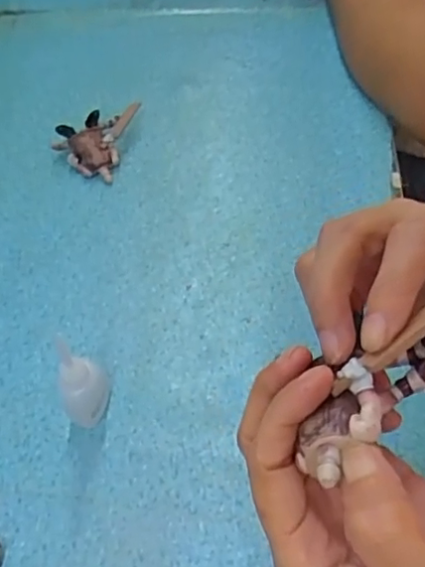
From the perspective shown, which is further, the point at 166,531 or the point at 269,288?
the point at 269,288

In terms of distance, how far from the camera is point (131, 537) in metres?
0.354

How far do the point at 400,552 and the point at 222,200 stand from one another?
0.353 m

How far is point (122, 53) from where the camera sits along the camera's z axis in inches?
22.68

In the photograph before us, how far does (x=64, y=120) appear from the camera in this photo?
1.762 feet

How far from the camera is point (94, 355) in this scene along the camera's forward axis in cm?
41.3

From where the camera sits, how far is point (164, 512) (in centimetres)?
36.0

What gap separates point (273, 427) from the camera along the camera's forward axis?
195 mm

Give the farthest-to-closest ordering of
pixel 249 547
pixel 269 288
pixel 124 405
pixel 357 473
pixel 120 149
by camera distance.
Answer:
pixel 120 149
pixel 269 288
pixel 124 405
pixel 249 547
pixel 357 473

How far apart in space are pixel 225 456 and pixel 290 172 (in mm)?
240

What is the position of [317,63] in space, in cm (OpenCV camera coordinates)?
(10.1, -21.5, 56.1)

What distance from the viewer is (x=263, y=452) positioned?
0.197 metres

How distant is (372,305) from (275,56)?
43.6cm

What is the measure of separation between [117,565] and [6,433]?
0.109 metres

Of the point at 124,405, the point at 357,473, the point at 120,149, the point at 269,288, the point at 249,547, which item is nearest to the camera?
the point at 357,473

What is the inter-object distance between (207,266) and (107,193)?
10.9 cm

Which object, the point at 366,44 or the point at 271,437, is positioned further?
the point at 366,44

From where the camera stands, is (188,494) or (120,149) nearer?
(188,494)

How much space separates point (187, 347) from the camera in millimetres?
418

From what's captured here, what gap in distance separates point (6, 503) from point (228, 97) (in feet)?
1.253

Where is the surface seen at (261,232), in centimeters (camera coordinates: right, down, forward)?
(3.8, -4.1, 46.3)

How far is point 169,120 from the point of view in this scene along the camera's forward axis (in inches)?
20.69

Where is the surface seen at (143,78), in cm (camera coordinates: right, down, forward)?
(-6.7, -19.8, 55.3)
